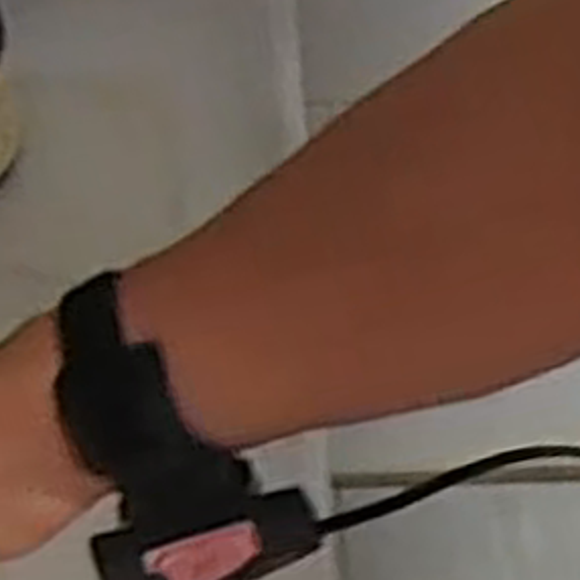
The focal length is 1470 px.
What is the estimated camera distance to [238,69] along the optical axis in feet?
2.287

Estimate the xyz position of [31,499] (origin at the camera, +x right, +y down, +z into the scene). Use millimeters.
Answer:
(-83, 68, 470)

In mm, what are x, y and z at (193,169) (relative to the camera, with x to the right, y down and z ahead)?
(-45, -56, 686)

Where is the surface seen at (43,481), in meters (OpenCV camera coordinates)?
(-0.078, 0.061, 0.464)

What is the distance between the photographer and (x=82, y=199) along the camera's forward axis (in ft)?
2.236

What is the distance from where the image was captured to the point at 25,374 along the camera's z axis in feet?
1.479

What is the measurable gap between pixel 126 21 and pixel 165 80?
0.110 feet

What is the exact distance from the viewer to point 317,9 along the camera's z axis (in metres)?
0.883

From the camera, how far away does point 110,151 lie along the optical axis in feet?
2.263

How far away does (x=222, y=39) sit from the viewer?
700 mm

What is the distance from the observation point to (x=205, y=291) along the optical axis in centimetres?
42.1

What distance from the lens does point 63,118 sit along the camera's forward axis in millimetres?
692

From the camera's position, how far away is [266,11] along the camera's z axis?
0.702 metres
